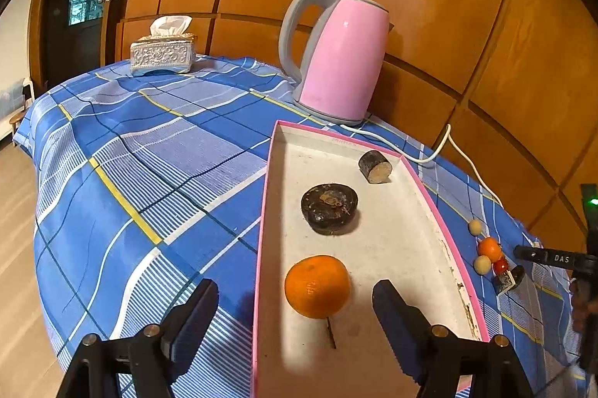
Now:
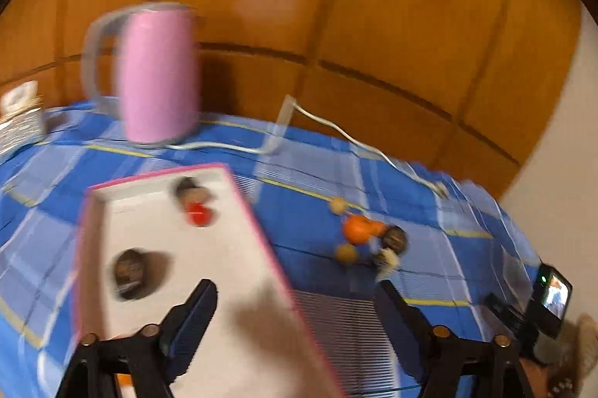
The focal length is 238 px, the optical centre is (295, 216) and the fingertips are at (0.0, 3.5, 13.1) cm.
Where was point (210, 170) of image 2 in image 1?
[390, 156]
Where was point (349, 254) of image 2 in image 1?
[486, 266]
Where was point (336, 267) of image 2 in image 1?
[475, 273]
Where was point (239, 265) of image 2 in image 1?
[415, 240]
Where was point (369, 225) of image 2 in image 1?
[499, 248]
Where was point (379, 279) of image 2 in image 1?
[498, 296]
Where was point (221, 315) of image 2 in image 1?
[403, 275]
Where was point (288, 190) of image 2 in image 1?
[440, 199]
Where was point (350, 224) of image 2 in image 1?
[487, 244]
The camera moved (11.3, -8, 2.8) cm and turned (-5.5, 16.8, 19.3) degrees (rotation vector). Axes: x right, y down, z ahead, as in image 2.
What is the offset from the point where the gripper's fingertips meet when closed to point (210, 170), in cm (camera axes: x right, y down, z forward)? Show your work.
Same point in image 1: (390, 156)
Lens distortion: too large to triangulate
Estimated depth ≈ 29.2 cm
Right of the camera ≈ -11.0 cm
Down from the camera ≈ -6.0 cm
Offset = (right, down, depth) − fingertips = (-11.0, -6.0, 29.2) − (0.0, 3.5, 13.1) = (-11.0, -9.5, 16.1) cm
Is that point where the fingertips would close? no
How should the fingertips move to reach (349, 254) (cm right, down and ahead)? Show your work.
Same point in image 1: (486, 266)
Lens distortion: too large to triangulate
Estimated depth ≈ 26.6 cm
Right of the camera ≈ 6.2 cm
Down from the camera ≈ 4.3 cm
Offset = (right, down, depth) − fingertips = (6.2, 4.3, 26.6) − (0.0, 3.5, 13.1) = (6.2, 0.8, 13.5) cm
Is that point where the fingertips would close? no
